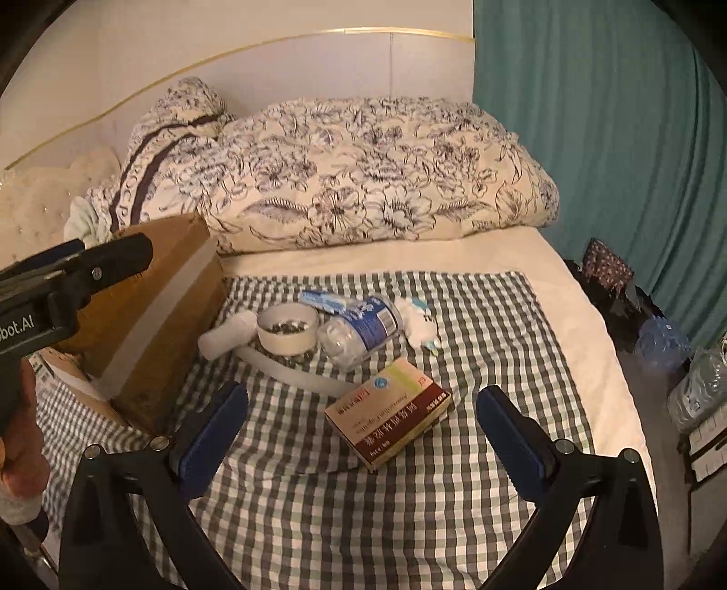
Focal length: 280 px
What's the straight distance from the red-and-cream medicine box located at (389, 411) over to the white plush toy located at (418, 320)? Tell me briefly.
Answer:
Approximately 117 mm.
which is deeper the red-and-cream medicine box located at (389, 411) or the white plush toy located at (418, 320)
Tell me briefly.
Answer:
The white plush toy is further.
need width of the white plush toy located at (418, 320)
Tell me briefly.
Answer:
My estimate is 38 mm.
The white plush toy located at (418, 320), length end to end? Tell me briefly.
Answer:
Best guess, 64 mm.
